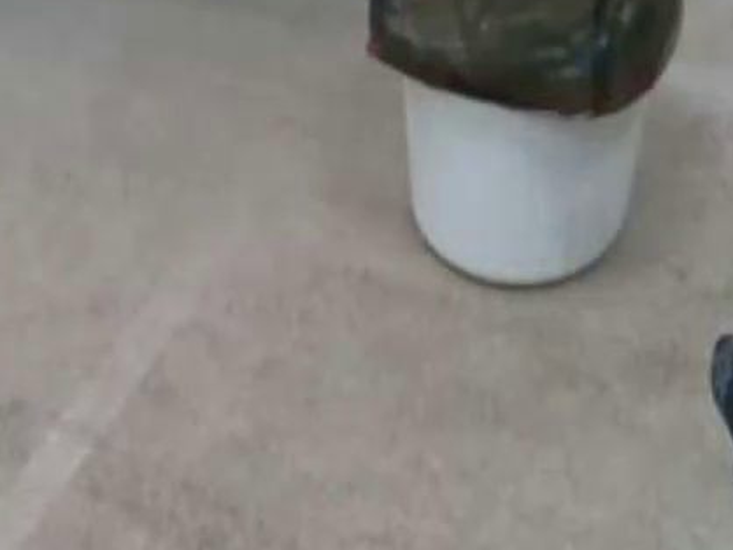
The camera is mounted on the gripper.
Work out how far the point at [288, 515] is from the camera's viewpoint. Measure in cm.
64.5 centimeters
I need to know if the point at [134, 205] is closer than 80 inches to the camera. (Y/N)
Y
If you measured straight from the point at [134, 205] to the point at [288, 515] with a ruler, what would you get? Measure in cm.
37.7 centimeters
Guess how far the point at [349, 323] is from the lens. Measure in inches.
30.7 inches
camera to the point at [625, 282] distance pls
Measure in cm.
79.5 centimeters
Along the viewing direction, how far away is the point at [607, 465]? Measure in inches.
26.3 inches
